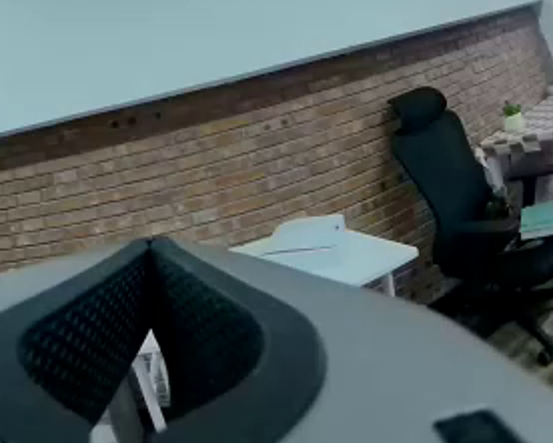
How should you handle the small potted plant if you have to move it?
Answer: Hold the pot gently, keep it upright
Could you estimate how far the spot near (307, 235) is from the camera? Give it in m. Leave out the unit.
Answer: 1.03
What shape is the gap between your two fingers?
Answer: The gap is roughly triangular, narrowing to a point at the top.
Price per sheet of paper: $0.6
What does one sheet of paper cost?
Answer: One sheet of paper costs $0.6.
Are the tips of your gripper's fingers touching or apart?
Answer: Touching, gripper closed
